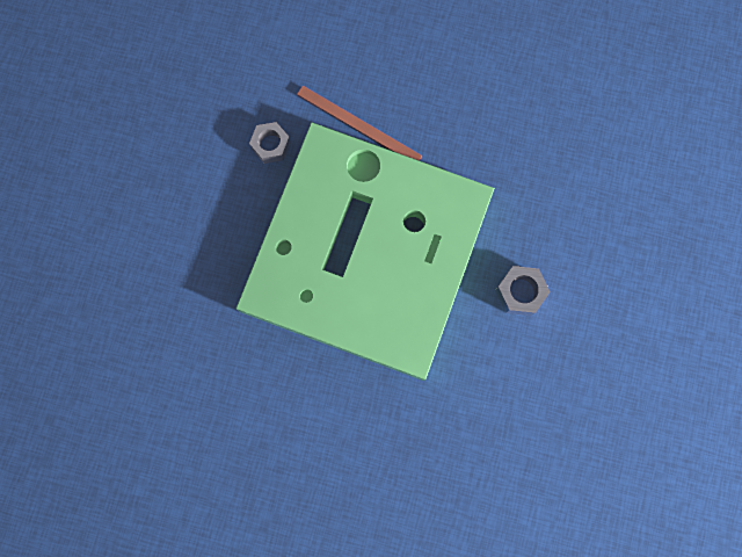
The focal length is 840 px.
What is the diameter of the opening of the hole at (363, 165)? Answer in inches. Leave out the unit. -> 1.0
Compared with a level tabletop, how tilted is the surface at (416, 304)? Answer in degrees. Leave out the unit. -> 0
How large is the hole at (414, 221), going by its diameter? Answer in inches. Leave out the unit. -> 0.6
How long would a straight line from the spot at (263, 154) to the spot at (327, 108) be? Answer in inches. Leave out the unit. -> 2.4
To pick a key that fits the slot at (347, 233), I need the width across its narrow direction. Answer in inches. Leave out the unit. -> 0.7
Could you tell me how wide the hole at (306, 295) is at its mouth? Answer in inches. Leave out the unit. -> 0.4
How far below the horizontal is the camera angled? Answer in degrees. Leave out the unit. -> 80
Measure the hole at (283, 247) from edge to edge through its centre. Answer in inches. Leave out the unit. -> 0.5
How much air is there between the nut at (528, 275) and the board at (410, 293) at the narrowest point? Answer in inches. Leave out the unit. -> 1.0
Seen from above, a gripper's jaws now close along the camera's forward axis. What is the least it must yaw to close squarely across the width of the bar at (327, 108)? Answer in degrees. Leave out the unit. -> 32
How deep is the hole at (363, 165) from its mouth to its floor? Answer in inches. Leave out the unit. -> 0.3
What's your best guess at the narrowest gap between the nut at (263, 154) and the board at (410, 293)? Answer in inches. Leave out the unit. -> 0.5
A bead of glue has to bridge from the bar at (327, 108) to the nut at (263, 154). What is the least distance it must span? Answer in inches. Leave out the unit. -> 1.2
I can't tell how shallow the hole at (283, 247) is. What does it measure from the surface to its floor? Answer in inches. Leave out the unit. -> 0.3
